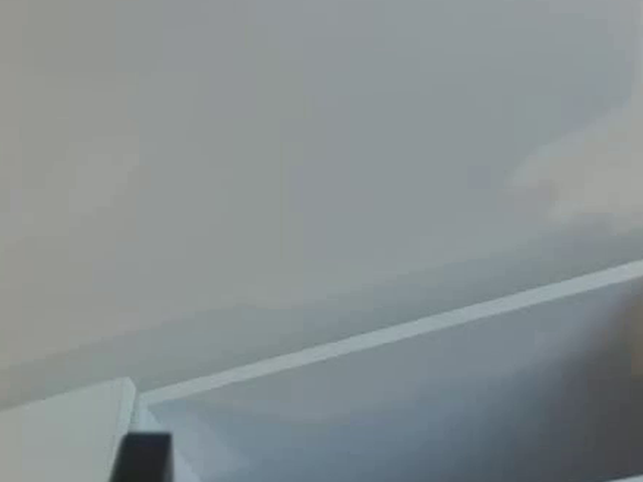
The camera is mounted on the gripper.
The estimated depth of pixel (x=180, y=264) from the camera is 515 mm.
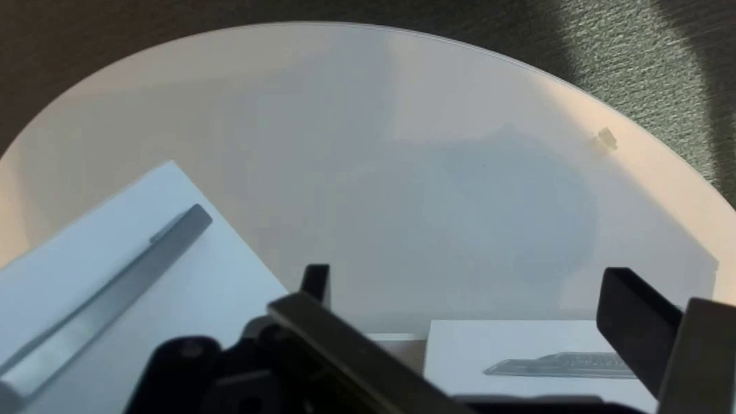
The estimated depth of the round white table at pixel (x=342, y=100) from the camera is 429 mm.
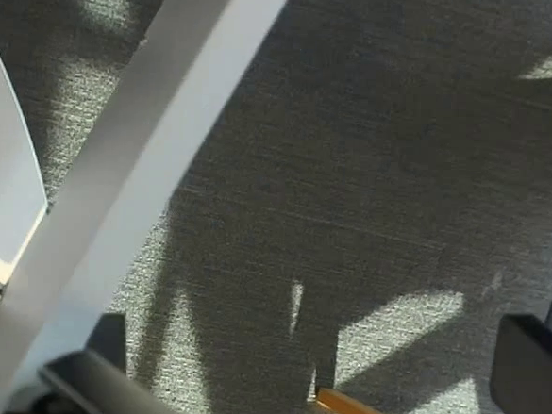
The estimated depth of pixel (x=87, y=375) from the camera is 112 mm.
